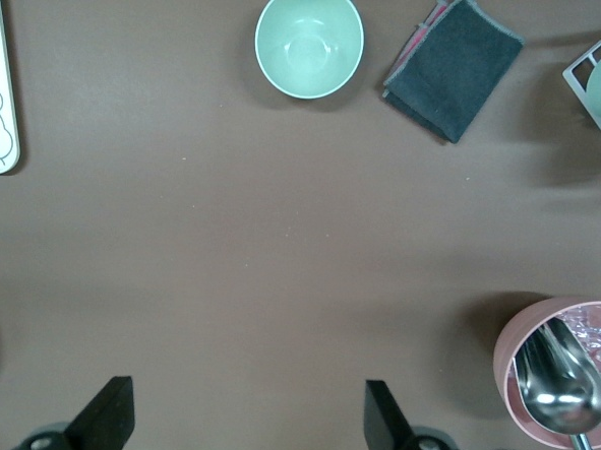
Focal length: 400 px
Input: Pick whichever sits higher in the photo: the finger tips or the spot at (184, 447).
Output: the finger tips
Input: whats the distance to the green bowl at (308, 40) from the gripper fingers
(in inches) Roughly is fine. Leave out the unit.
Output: 17
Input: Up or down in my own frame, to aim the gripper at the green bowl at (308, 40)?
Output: up
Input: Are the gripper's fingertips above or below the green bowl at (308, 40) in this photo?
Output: below
